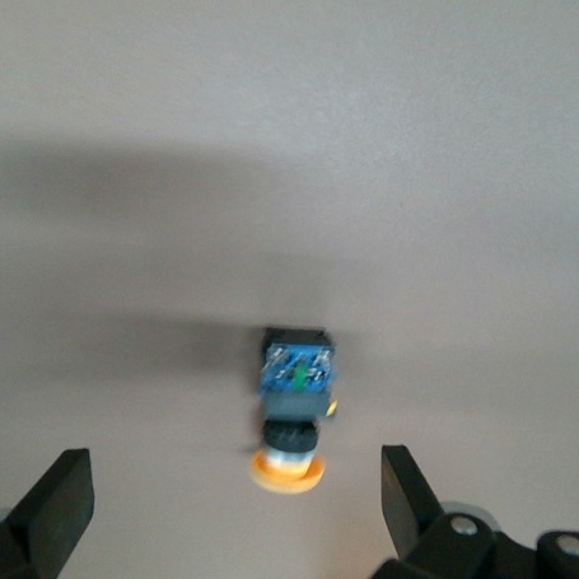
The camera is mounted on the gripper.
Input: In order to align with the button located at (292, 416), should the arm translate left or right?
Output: right
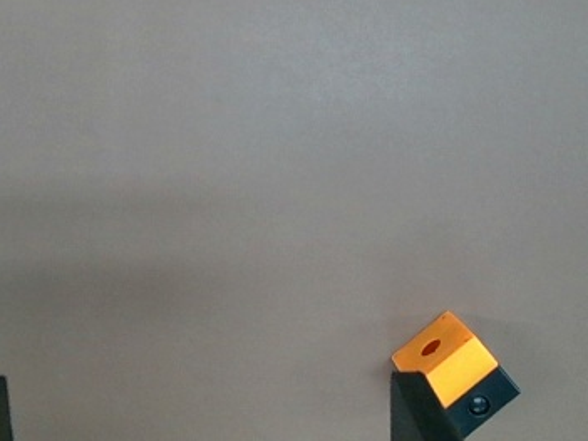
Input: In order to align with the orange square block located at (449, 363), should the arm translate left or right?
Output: right
